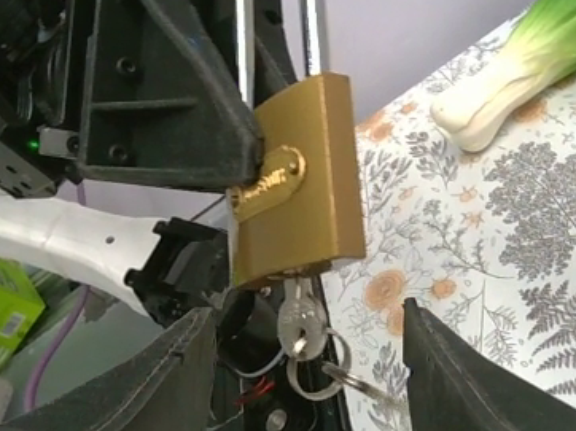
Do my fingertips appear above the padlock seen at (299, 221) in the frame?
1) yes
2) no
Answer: 2)
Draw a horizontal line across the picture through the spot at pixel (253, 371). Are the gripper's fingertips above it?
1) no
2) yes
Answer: 2)
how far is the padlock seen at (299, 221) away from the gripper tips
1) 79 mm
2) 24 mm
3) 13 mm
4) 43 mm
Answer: 2)
